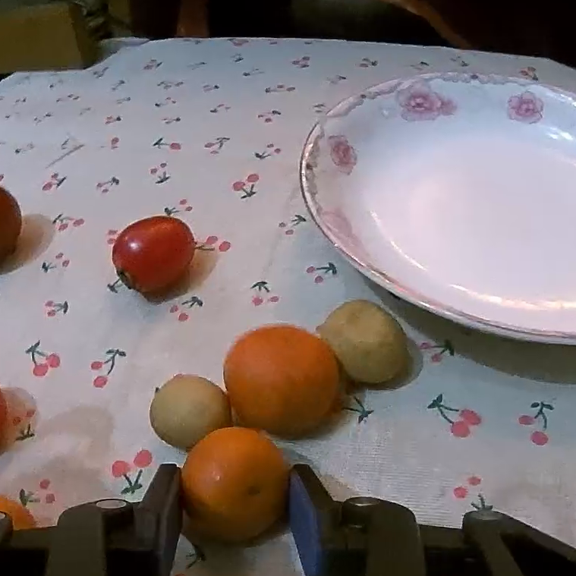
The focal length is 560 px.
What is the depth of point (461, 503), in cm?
15.3
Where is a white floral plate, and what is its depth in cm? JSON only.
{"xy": [510, 207], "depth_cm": 22.3}
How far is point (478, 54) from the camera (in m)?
0.33
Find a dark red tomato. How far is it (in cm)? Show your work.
Location: (152, 252)
Edge pixels: (115, 267), (194, 241)
Size in the image = √((194 - 115)² + (267 - 241)²) = 83 px
Physical size ≈ 3.3 cm
Distance = focal length × physical size / size in the image = 560 × 3.3 / 83 = 22.3 cm
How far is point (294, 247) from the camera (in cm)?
23.2
